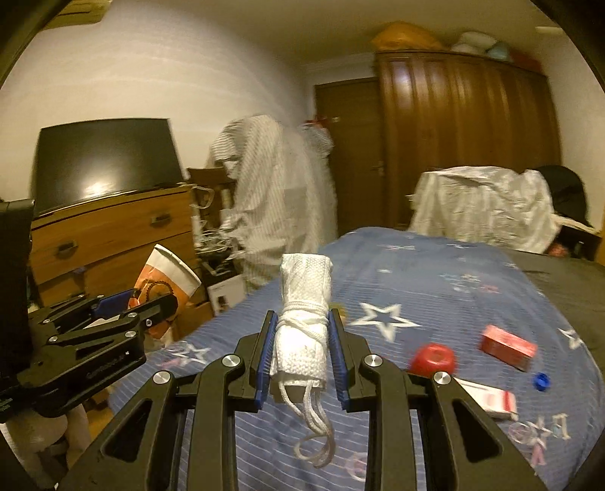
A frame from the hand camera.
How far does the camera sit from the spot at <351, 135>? 2.30 meters
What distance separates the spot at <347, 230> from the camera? 2.65 meters
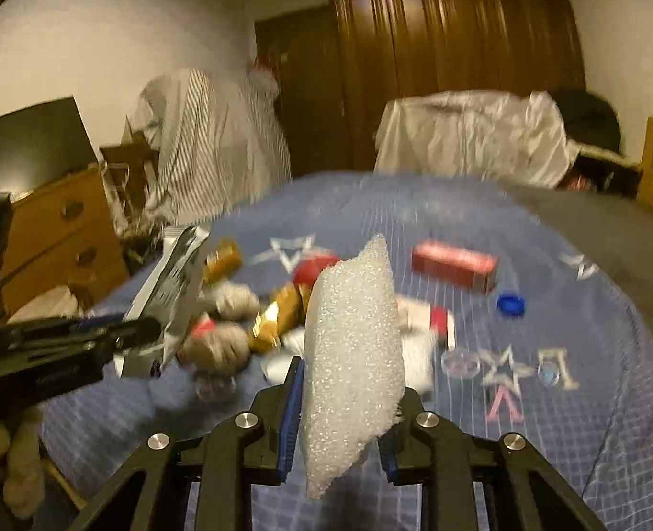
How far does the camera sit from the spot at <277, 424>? 0.08 meters
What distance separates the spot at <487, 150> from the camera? 1.25 meters
